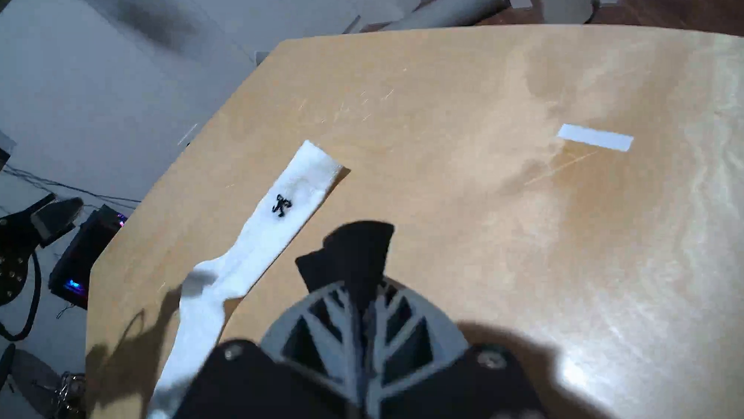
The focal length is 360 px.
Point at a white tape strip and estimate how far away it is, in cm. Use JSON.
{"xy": [578, 134], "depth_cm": 20.9}
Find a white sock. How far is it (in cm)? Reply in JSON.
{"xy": [224, 278], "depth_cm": 33.2}
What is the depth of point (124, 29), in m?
1.749
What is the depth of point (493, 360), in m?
0.069
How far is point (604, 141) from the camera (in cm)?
19.6
